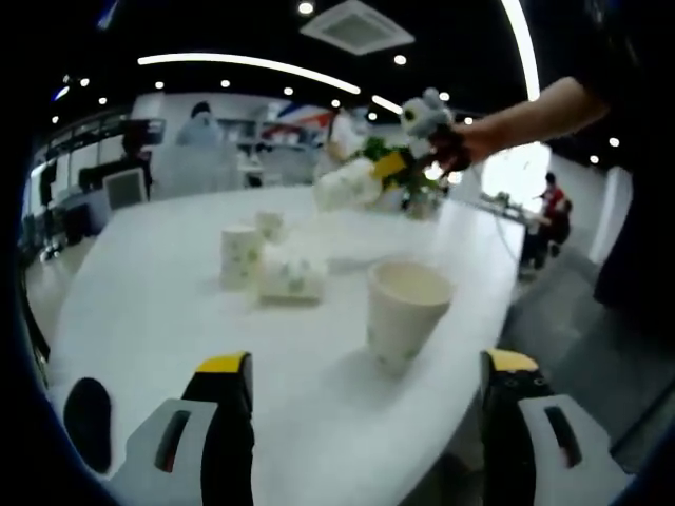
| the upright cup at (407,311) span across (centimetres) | 6.1 |
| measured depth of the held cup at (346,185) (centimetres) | 30.0 |
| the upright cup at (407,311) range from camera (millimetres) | 159 |
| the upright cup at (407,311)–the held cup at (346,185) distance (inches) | 8.1 |
